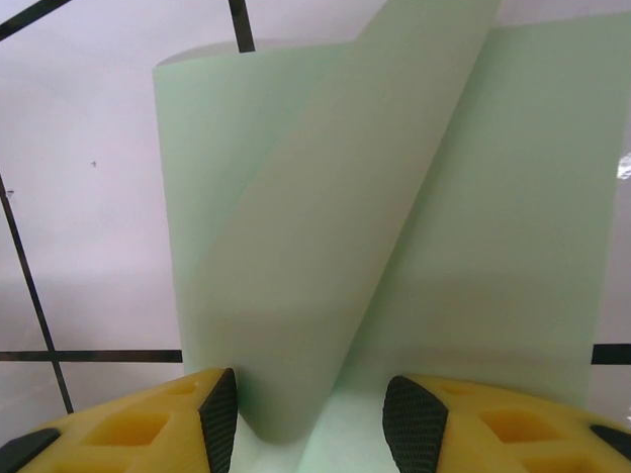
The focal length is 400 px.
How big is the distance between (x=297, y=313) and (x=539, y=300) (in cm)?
4.4

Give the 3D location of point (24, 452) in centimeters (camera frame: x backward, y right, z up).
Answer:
(-5.8, -4.3, -3.2)

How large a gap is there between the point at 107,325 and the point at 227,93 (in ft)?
0.233

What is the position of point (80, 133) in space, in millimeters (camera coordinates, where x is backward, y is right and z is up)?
(-95, -57, 25)

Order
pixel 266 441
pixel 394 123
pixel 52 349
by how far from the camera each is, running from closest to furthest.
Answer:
pixel 394 123 → pixel 266 441 → pixel 52 349

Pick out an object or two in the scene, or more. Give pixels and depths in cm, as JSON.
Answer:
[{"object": "paper", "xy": [324, 246], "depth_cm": 7.8}]

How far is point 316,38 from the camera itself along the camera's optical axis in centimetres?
7.0

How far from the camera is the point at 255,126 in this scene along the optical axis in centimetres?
7.7

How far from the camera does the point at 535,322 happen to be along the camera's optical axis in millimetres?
65

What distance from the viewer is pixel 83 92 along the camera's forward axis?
0.092 metres

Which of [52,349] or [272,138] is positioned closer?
[272,138]

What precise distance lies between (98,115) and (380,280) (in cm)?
7.4

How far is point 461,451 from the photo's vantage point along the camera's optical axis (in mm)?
62

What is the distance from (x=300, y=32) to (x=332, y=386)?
0.232 feet

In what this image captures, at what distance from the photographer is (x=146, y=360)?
0.340 ft

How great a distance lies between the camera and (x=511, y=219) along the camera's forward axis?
0.064m

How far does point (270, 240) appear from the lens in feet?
0.267

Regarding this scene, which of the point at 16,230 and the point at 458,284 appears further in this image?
the point at 16,230
